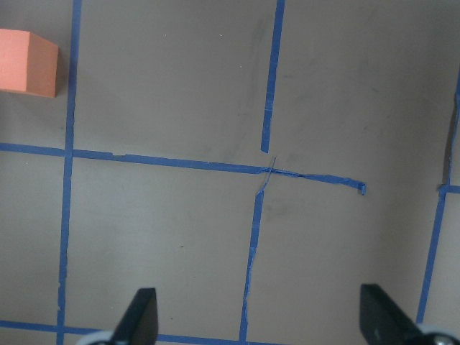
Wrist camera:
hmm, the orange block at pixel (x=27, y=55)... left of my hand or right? Left.
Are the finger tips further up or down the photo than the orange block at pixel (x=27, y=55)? Down.
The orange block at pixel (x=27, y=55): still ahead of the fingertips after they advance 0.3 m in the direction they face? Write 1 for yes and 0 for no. 0
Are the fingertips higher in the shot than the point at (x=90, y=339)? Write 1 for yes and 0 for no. 1.
